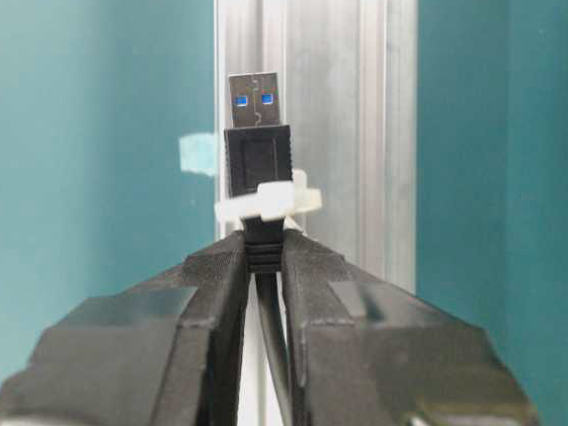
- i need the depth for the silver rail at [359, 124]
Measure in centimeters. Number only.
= 21.4
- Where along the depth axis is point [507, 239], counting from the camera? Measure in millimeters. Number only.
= 238
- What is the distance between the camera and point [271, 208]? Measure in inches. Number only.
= 6.0
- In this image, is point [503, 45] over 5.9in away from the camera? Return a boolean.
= True
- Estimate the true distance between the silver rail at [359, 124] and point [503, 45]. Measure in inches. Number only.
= 2.6
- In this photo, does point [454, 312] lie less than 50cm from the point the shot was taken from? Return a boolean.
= True
